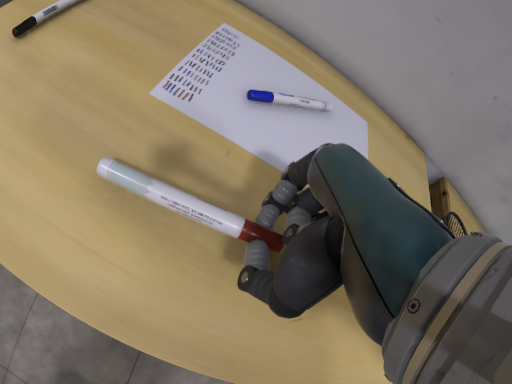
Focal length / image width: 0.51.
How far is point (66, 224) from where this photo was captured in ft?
0.522

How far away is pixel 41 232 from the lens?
0.146 metres

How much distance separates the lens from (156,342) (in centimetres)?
15.9

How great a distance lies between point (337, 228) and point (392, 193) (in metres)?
0.025

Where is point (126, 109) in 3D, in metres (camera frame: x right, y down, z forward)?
(-0.122, -0.078, 0.219)

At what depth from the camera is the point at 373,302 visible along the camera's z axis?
0.224 feet

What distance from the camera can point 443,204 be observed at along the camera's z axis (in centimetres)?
52.0

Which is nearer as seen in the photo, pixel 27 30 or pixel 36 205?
pixel 36 205

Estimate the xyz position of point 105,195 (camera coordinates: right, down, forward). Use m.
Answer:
(-0.118, 0.003, 0.183)

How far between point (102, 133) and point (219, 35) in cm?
23.3

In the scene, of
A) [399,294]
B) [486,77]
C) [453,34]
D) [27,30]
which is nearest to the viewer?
[399,294]

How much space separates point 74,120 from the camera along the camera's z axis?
189 mm

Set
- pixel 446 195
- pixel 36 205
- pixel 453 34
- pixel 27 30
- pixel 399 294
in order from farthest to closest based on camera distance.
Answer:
1. pixel 446 195
2. pixel 453 34
3. pixel 27 30
4. pixel 36 205
5. pixel 399 294

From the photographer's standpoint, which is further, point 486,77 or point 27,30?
point 486,77

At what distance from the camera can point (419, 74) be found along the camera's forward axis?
0.401 metres

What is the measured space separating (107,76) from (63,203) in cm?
13.9

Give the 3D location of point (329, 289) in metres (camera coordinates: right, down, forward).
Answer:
(0.030, 0.040, 0.101)

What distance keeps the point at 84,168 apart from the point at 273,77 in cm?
27.2

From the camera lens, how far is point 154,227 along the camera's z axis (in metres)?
0.193

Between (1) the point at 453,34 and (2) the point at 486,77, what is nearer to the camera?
(1) the point at 453,34

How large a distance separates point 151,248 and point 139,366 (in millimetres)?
799

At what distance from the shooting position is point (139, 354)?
70.4 cm

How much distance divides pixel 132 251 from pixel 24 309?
84.2 cm
